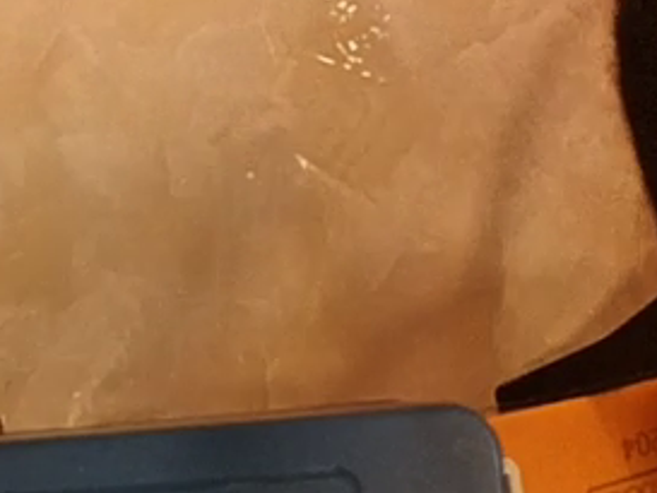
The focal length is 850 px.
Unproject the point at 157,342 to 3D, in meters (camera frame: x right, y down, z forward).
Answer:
(-0.037, 0.021, 0.182)

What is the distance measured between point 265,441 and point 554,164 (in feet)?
0.50

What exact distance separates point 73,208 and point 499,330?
0.329ft

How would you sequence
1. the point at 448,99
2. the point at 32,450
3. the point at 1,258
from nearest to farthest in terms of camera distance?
the point at 32,450 → the point at 1,258 → the point at 448,99

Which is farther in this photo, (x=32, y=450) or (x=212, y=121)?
(x=212, y=121)

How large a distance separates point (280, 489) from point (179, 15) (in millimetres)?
155

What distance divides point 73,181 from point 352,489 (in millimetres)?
138

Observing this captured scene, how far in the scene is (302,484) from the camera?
6.6 centimetres

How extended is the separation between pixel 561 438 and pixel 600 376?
0.058 ft

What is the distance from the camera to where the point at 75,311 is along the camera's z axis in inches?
7.13

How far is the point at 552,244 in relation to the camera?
0.20 m

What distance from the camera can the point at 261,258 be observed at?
7.42 inches

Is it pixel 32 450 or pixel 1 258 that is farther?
pixel 1 258

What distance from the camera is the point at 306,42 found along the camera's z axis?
0.20 meters

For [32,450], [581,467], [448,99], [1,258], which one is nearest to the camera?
[32,450]

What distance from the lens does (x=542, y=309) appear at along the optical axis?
0.20m

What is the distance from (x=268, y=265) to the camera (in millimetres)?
188

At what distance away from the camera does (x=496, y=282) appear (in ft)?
0.64

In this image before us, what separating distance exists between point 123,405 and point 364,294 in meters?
0.06

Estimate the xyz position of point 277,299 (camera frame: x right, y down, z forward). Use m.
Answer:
(-0.011, 0.012, 0.187)

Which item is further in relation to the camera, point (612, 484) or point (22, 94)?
point (22, 94)

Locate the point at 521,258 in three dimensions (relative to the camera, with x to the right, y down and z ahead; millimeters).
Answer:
(45, 2, 196)

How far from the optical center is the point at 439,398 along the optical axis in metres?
0.19
